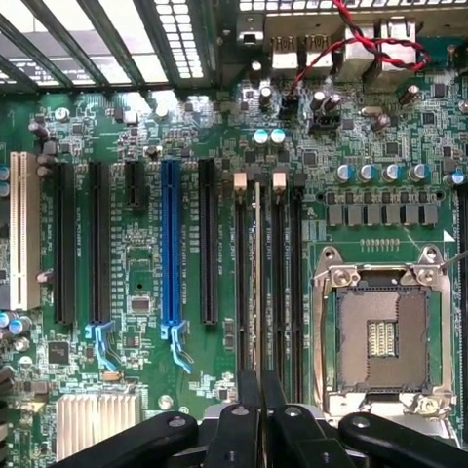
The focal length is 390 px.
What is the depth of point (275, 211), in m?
0.214
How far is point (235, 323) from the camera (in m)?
0.215
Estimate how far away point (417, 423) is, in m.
0.203
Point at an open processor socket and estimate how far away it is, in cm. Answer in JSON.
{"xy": [383, 336], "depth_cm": 21.3}
